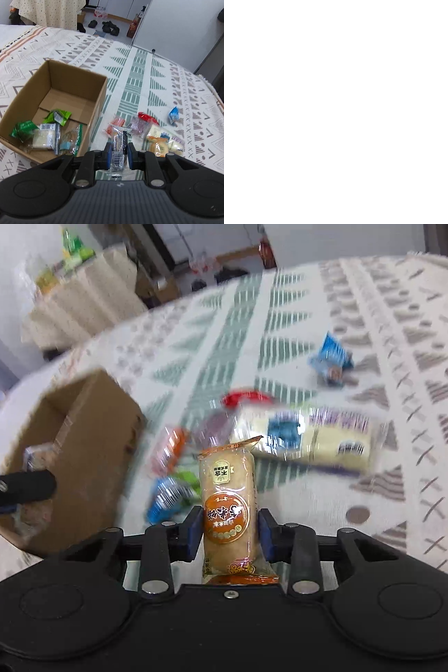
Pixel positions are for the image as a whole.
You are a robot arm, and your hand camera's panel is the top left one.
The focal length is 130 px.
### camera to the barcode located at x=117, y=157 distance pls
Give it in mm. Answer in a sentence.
The depth of the barcode located at x=117, y=157 is 133mm.

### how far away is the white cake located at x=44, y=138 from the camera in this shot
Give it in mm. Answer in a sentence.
The distance from the camera to the white cake located at x=44, y=138 is 226mm.

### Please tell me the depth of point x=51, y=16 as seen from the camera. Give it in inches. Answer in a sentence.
The z-distance from the camera to point x=51, y=16 is 24.5in.

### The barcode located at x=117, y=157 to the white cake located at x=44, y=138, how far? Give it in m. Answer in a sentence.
A straight line from the barcode located at x=117, y=157 to the white cake located at x=44, y=138 would be 0.170m long.

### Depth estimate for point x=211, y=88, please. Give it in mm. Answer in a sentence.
From the lens, point x=211, y=88 is about 545mm away.

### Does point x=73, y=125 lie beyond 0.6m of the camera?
nope

